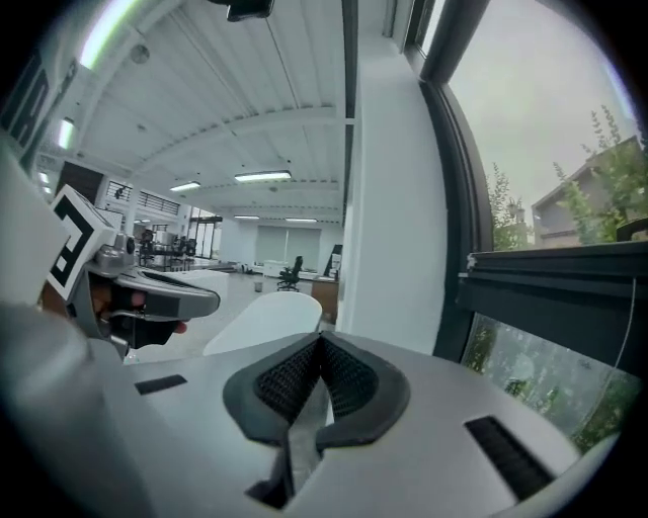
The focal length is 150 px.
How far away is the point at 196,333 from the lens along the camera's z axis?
5.545ft

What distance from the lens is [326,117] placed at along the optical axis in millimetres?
1568

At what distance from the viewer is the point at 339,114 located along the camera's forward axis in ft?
4.858

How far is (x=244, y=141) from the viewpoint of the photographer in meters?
2.081

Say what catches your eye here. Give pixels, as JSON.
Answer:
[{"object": "thin cord", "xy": [629, 327]}]

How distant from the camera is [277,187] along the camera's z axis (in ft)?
11.636
